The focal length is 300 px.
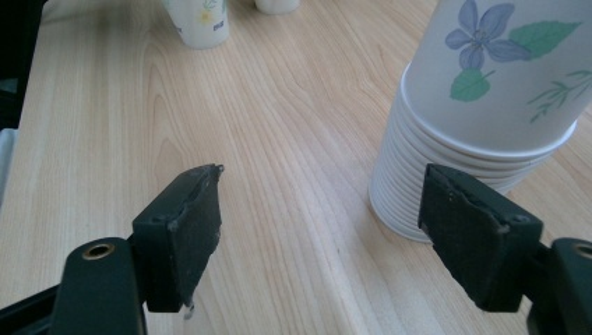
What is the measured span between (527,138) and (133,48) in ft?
1.195

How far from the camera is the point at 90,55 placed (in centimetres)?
32.9

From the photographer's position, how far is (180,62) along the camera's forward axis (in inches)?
12.38

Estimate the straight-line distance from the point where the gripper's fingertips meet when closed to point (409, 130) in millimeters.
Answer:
56

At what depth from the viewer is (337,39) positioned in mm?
323

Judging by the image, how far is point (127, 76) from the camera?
0.306 meters

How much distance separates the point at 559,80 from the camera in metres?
0.092

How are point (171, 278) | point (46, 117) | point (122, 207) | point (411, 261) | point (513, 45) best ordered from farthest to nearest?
point (46, 117) → point (122, 207) → point (411, 261) → point (513, 45) → point (171, 278)

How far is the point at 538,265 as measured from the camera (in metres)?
0.064

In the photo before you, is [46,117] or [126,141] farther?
[46,117]

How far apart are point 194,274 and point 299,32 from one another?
31.2 cm

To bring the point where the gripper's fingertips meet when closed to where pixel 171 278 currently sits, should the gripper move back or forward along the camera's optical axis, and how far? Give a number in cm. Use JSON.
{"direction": "back", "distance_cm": 4.6}

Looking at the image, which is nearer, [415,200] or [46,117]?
[415,200]

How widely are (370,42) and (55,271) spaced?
33.1 centimetres

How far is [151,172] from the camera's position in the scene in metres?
0.238

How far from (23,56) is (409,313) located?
17.62 inches

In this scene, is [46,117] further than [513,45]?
Yes

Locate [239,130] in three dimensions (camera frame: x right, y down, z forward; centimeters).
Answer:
(-4.7, -3.1, 25.8)

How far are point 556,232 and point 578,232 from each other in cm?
1.4

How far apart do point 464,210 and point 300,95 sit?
218mm

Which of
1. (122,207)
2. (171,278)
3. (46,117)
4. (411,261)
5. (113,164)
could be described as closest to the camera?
(171,278)

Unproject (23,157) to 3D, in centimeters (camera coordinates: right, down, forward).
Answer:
(-23.0, -0.8, 25.4)

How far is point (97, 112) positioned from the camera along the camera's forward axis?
0.279 meters

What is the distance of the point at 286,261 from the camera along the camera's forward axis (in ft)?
0.637

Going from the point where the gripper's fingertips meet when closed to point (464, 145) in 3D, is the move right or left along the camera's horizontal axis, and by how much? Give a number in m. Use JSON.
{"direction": "right", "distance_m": 0.058}

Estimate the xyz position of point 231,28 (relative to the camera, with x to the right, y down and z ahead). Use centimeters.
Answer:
(-7.3, -15.7, 34.4)

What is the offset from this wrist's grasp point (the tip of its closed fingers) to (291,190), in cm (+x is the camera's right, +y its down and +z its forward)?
(-1.2, 1.1, 11.1)
